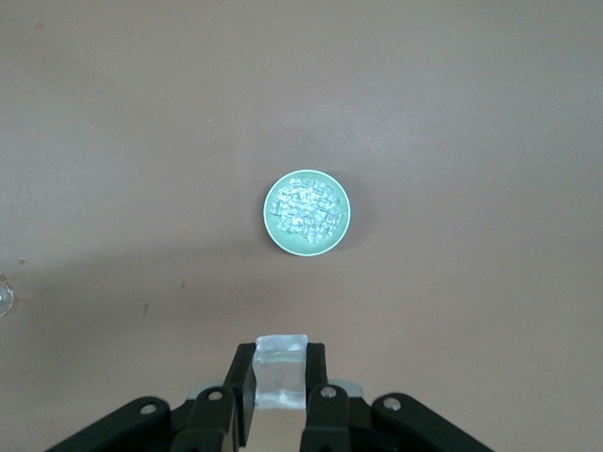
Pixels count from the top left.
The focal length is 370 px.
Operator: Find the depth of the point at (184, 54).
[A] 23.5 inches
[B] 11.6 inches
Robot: A
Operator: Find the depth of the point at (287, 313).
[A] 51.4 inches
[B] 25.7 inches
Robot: B
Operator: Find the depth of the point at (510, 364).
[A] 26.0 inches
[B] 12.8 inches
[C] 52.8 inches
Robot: A
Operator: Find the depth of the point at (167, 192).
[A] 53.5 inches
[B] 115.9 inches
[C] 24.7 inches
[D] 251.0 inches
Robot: C
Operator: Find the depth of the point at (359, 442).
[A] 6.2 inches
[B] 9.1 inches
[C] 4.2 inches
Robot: C
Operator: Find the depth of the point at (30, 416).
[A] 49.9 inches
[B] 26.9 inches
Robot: B
